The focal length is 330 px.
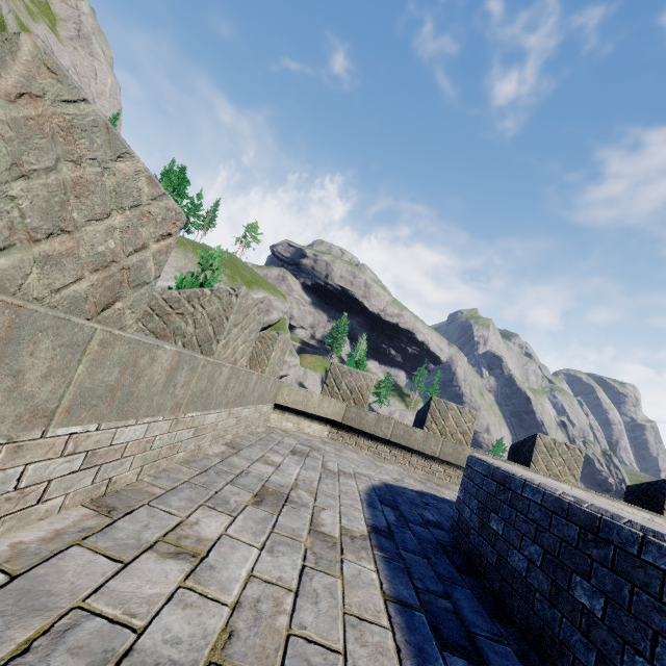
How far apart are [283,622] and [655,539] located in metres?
1.92

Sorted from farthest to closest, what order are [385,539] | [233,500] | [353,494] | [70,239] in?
[353,494], [385,539], [233,500], [70,239]

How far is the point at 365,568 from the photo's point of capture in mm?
2465

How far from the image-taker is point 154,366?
89.9 inches

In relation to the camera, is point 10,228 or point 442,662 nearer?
point 10,228

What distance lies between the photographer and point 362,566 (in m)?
2.48

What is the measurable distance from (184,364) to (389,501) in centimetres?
359

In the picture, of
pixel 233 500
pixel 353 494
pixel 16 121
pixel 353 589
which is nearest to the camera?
pixel 16 121

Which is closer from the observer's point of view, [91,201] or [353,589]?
[91,201]

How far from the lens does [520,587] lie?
2473 millimetres

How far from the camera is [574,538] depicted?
215cm

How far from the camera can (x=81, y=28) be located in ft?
212

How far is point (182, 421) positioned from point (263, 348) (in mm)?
4051

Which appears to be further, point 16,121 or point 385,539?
point 385,539

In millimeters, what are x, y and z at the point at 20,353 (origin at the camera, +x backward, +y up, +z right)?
(-1321, -81, -1241)

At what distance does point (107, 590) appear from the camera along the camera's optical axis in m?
1.46

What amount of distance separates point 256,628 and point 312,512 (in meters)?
1.78

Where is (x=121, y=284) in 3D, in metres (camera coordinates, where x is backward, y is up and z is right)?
(-2.12, 0.31, -1.35)

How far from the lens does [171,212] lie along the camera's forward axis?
2354 mm

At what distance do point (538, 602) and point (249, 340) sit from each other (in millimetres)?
4249

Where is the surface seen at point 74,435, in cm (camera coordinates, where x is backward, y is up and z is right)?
(-178, -55, -138)

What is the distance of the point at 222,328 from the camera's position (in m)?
4.10

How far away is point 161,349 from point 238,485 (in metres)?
1.73
